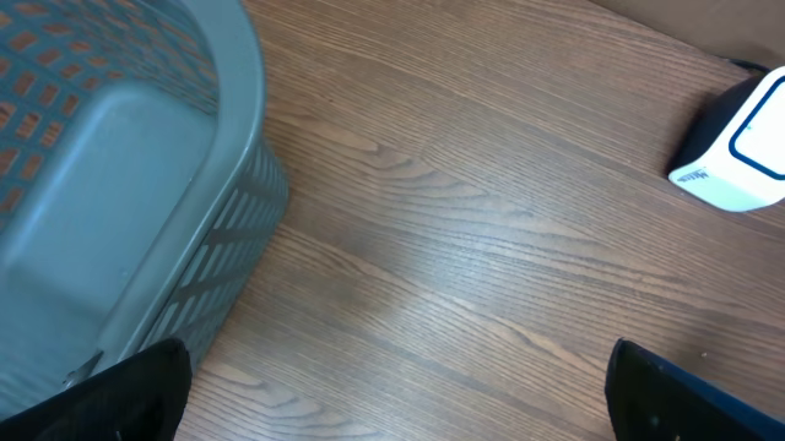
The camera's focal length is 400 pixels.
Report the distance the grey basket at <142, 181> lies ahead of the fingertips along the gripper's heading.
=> 33.6 cm ahead.
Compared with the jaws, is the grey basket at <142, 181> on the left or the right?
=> The answer is left.
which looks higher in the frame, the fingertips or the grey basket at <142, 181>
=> The grey basket at <142, 181> is higher in the frame.
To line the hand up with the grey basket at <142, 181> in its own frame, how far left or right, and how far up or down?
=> The gripper should go 27.7 cm to the left and 7.8 cm down.
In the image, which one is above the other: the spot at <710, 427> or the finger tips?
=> The finger tips appear above the spot at <710, 427> in the image.
